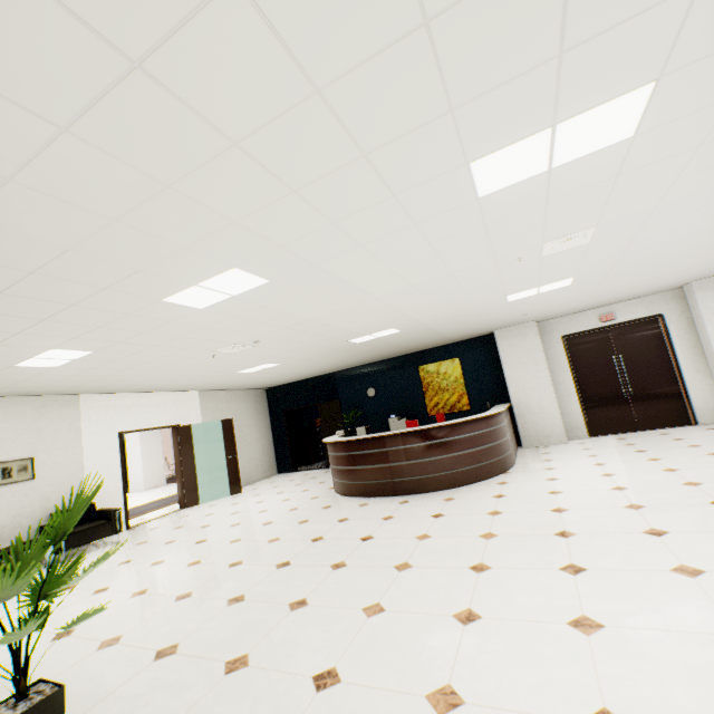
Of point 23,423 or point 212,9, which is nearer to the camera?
point 212,9

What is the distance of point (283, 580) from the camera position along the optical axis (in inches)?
148

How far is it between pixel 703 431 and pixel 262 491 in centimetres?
985

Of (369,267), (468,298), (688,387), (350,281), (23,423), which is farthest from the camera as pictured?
(688,387)

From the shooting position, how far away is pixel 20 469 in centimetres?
642

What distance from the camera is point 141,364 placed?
5930 mm

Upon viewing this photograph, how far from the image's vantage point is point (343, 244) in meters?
3.07

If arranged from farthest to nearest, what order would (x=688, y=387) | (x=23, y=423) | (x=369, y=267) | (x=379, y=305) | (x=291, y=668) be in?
(x=688, y=387) > (x=23, y=423) > (x=379, y=305) > (x=369, y=267) > (x=291, y=668)

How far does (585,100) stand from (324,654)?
3779mm

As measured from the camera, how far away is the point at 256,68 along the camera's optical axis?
56.8 inches

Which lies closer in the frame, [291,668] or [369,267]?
[291,668]

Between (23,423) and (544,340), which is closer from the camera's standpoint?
(23,423)

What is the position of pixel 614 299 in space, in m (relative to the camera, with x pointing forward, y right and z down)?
(7.98, 5.75, -1.28)

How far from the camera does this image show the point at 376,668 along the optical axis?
2.23 metres

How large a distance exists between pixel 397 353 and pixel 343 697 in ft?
27.4

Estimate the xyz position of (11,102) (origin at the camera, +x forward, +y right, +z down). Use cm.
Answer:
(140, -135, -100)

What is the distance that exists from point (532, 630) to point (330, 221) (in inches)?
123

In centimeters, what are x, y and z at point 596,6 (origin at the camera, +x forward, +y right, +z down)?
(144, 97, -142)

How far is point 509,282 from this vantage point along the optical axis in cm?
514

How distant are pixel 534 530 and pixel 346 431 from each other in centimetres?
437

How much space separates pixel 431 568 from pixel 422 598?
52cm

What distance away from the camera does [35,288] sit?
2.85 metres

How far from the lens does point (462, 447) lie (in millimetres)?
6352
